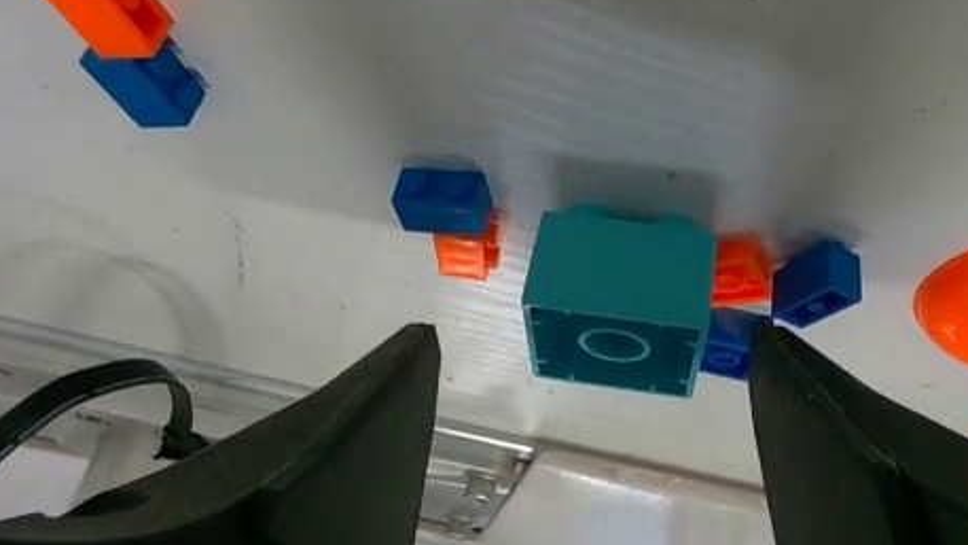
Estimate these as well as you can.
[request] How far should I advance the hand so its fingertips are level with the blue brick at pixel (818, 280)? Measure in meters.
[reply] 0.007 m
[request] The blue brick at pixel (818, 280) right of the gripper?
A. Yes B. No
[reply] A.
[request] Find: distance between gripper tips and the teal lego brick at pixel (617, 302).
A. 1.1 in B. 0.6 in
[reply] B.
